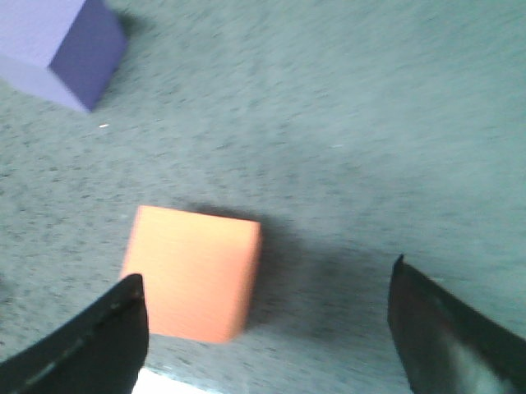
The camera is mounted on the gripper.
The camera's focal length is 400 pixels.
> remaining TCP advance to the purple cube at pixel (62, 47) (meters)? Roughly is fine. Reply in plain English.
In the pointing direction, the distance still to close between the jaws and the purple cube at pixel (62, 47) is 0.15m.
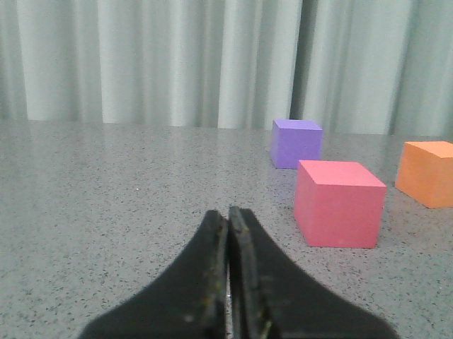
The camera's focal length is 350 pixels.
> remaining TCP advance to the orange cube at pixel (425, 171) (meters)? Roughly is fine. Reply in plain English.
In the pointing direction, the distance still to close between the jaws and the orange cube at pixel (425, 171) is 0.27m.
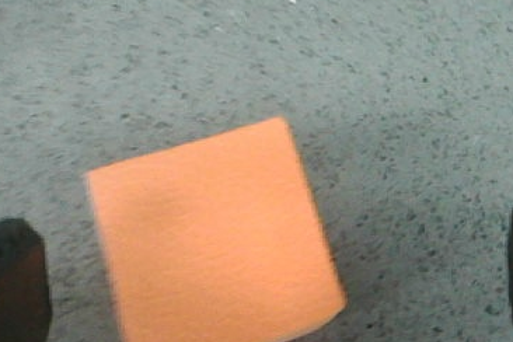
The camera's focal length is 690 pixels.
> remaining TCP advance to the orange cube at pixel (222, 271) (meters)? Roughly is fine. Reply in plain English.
In the pointing direction, the distance still to close between the jaws and the orange cube at pixel (222, 271) is 0.05m.
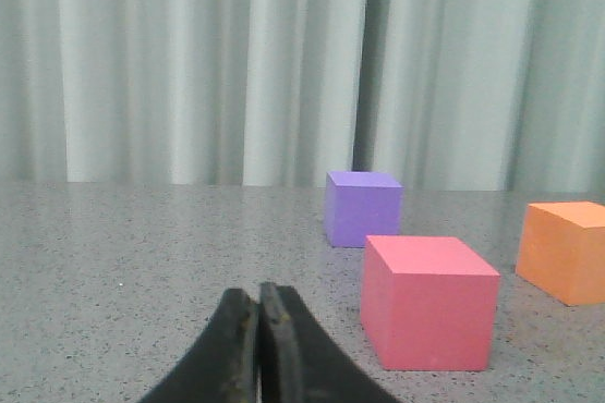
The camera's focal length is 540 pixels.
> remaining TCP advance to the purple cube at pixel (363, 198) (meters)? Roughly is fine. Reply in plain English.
In the pointing direction, the distance still to close between the jaws and the purple cube at pixel (363, 198) is 0.35m.
